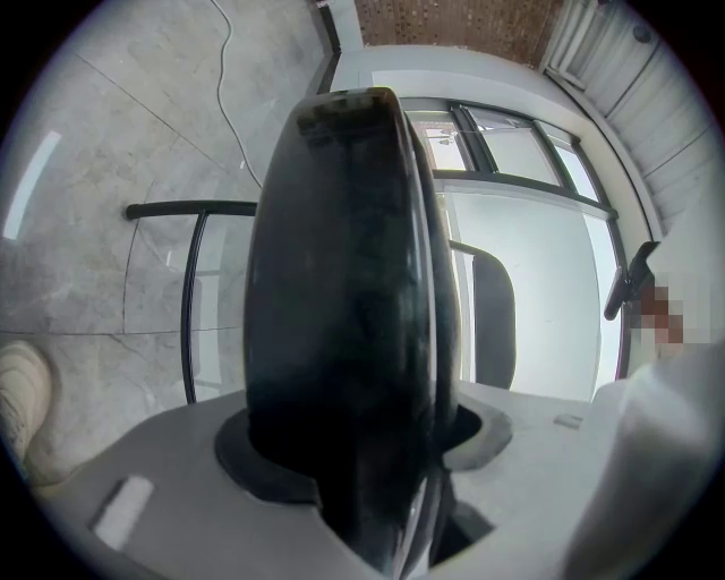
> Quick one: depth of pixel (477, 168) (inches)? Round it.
34 in.
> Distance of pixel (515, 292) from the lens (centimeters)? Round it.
74 cm.
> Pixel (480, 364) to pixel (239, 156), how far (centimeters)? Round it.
91 cm.
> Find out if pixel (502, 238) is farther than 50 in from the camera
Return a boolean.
False
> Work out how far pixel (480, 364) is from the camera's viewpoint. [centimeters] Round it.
37 cm.
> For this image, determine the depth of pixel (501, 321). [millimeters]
381 mm.
